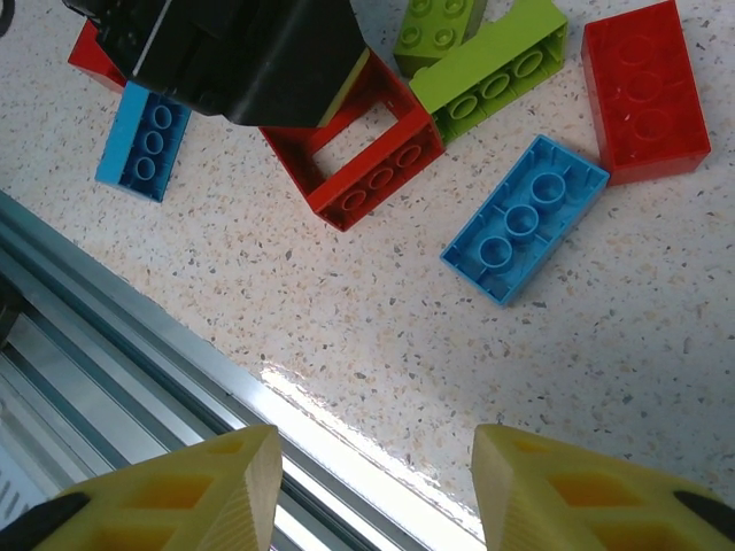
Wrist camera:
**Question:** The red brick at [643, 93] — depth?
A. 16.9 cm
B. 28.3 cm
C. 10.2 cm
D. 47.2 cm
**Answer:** A

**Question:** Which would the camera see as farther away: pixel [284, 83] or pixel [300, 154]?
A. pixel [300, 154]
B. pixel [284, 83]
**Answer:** A

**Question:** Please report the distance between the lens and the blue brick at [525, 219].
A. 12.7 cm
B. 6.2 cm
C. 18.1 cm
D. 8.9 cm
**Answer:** C

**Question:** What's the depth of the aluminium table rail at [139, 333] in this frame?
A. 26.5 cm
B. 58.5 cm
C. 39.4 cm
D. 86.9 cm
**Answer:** A

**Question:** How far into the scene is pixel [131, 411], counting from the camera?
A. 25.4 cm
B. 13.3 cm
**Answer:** A

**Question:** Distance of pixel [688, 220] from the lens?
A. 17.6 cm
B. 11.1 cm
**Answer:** A

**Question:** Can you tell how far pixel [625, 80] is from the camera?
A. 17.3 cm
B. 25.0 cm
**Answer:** A

